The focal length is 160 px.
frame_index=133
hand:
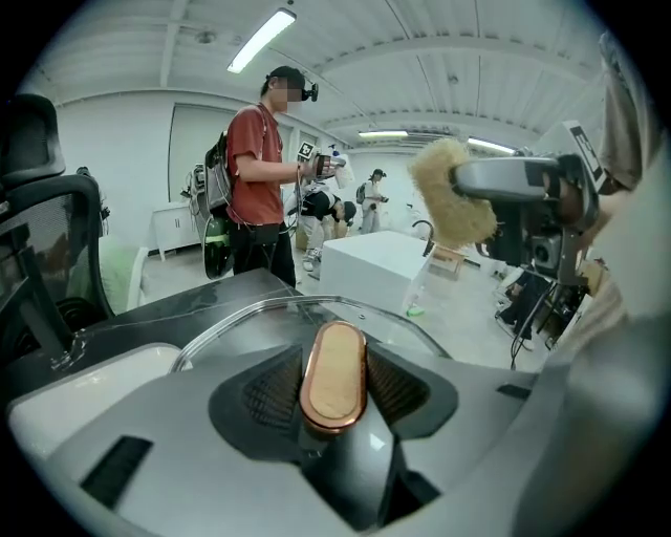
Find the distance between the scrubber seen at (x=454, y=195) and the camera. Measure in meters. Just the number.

0.098

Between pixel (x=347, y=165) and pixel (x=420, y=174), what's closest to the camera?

pixel (x=420, y=174)

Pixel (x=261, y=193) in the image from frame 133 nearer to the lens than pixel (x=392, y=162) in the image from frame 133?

yes

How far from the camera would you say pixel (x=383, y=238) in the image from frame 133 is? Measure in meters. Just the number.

1.603

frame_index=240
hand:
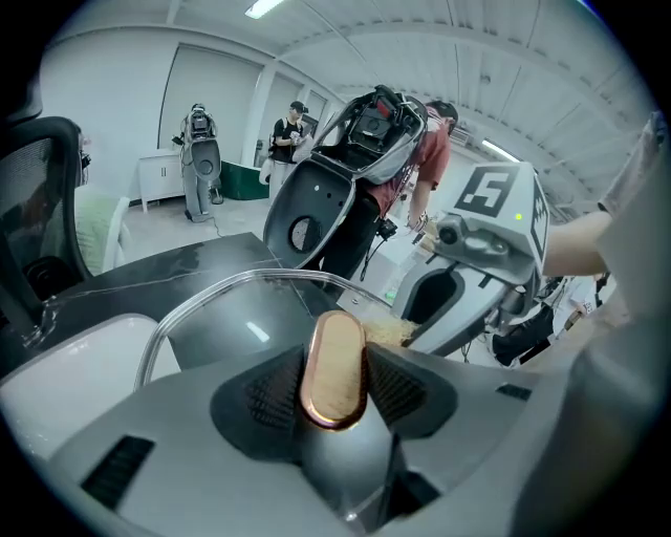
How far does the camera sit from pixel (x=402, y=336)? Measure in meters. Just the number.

0.108

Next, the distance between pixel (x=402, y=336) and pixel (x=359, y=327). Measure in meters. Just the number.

0.035

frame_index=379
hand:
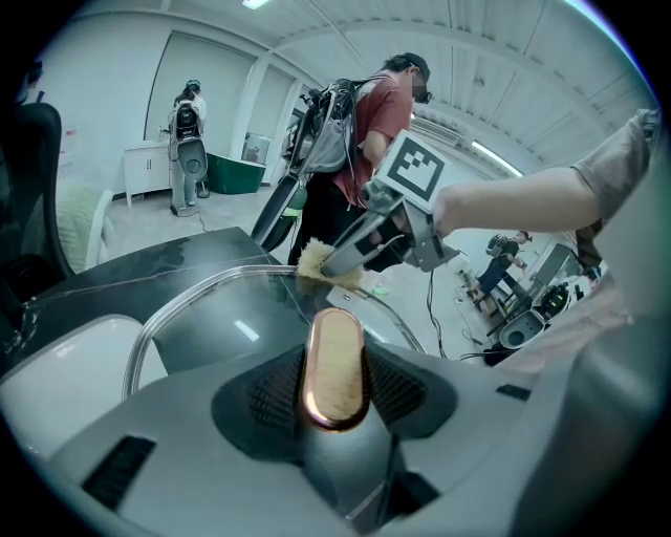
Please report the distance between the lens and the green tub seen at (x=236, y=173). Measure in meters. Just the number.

2.093

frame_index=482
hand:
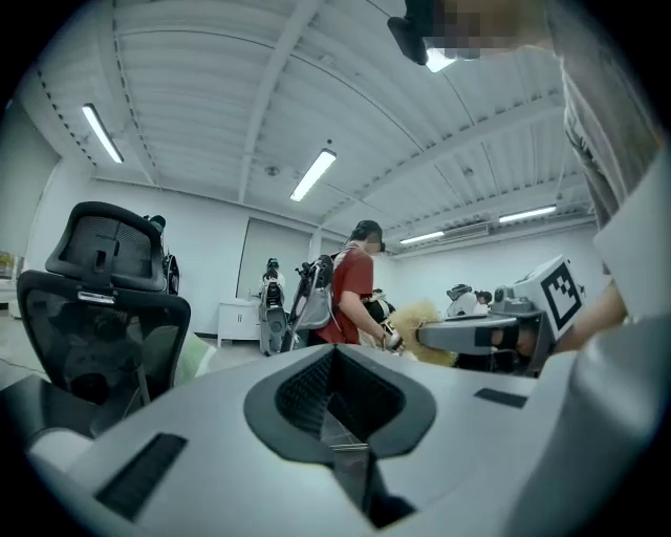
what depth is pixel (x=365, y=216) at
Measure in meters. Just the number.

3.404

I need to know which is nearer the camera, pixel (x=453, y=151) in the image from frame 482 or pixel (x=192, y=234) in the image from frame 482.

pixel (x=453, y=151) in the image from frame 482

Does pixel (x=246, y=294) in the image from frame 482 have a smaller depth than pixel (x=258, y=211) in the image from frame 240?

no

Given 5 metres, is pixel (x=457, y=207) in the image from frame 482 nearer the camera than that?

yes

